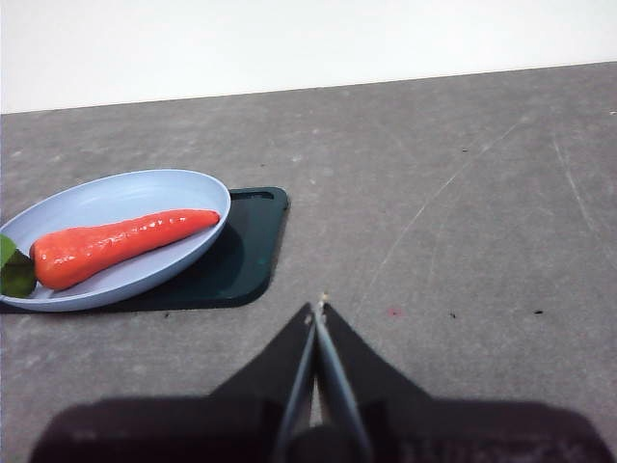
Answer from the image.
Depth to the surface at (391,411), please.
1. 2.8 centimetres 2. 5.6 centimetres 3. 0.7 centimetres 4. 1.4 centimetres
2. 5.6 centimetres

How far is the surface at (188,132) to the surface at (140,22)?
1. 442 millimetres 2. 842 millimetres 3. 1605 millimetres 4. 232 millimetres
4. 232 millimetres

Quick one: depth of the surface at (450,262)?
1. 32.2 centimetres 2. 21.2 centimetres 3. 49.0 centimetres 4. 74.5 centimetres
1. 32.2 centimetres

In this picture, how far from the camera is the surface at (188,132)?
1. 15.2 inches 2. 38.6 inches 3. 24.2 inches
3. 24.2 inches

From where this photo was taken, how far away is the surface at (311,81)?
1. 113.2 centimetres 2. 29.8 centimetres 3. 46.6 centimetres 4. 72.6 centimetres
4. 72.6 centimetres

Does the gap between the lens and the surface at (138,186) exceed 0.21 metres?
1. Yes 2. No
1. Yes

